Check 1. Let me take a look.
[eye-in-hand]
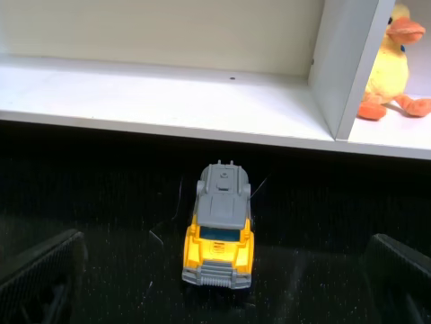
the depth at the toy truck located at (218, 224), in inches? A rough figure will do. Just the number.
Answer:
9
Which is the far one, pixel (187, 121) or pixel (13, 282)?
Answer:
pixel (187, 121)
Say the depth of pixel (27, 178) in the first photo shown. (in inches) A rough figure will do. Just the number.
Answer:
14
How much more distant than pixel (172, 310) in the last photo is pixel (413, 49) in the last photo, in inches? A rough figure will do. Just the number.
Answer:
6
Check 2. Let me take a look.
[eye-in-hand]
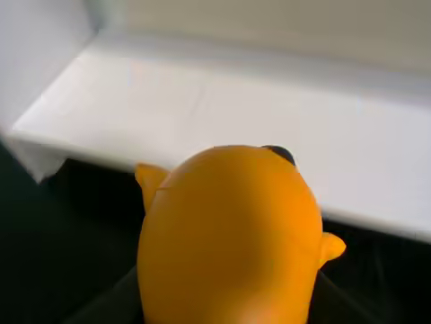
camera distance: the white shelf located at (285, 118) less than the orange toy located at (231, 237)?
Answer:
No
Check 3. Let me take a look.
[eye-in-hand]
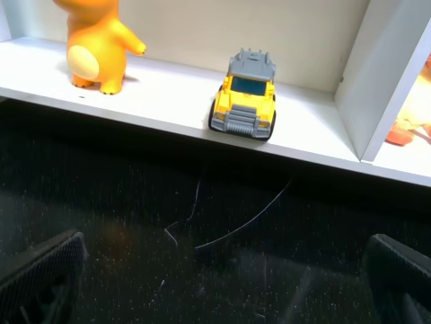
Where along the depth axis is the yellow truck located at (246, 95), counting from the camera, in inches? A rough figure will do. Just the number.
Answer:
11
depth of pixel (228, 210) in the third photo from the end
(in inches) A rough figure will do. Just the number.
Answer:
9
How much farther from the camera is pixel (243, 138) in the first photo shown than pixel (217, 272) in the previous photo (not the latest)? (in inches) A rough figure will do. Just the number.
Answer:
9
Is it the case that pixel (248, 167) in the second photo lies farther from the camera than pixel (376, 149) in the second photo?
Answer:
No
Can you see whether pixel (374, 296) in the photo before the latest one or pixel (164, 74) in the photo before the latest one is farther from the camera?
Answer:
pixel (164, 74) in the photo before the latest one
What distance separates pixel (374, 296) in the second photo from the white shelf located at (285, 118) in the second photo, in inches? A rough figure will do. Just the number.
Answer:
7
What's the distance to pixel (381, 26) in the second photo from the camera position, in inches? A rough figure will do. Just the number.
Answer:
11
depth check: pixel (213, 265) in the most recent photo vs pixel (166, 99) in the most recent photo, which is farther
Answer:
pixel (166, 99) in the most recent photo
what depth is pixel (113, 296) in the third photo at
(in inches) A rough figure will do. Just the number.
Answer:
9
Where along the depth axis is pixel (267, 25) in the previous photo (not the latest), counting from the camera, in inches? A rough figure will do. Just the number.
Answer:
13
